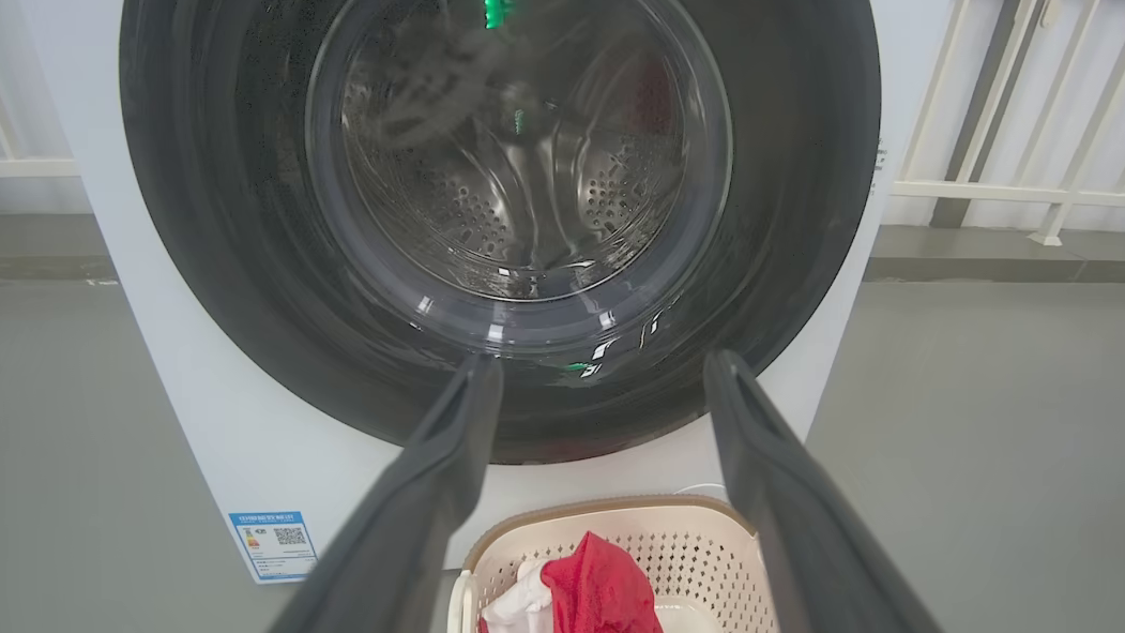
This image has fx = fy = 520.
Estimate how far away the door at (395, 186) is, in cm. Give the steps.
Physical size: about 49.9 cm
Edge pixels: (140, 186), (868, 186)
Apparent size = 868 - 140 = 728 px
Distance from the camera = focal length * physical size / apparent size = 520 * 49.9 / 728 = 35.6 cm
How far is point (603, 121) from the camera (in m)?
0.412
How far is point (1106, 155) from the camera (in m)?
1.550
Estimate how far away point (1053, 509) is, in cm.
76.4
